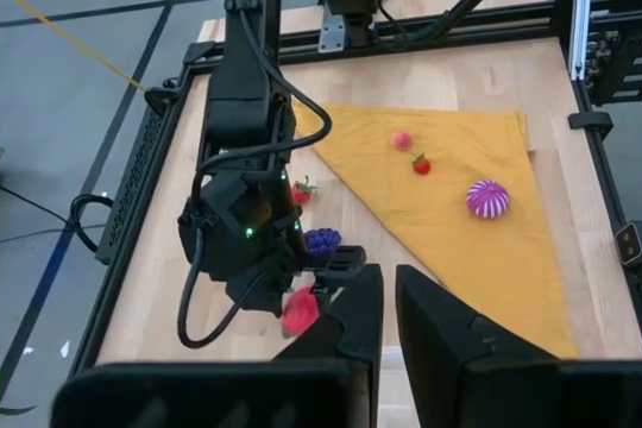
How far to the left or right of where the gripper is pointing is the purple striped ball near x=488, y=200 (millimetres)?
168 mm to the right
how far in front of the tool tip is the purple striped ball near x=488, y=200, along the approach
I need it in millimetres.
399 mm
